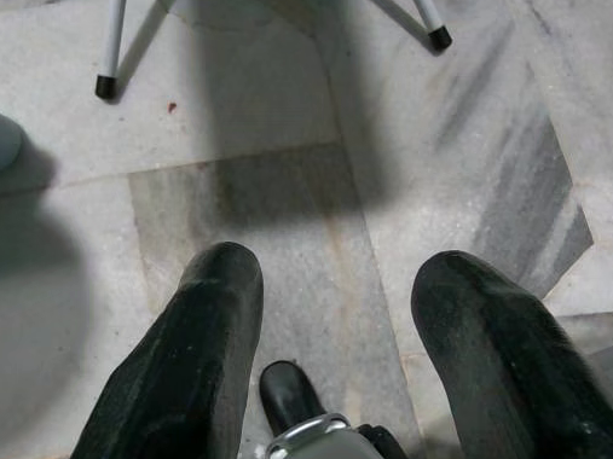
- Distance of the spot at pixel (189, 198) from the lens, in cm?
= 68.1
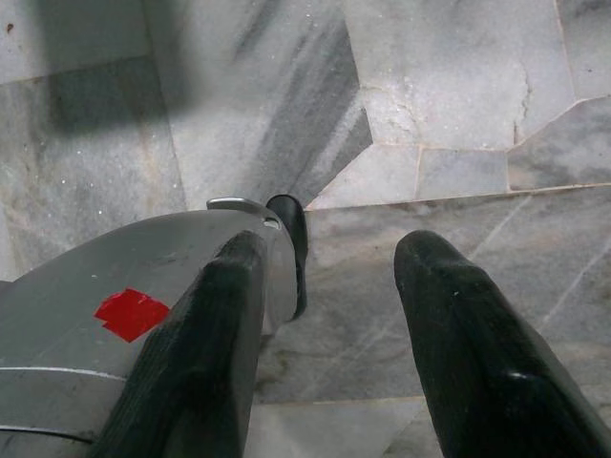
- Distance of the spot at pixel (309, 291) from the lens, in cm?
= 64.5
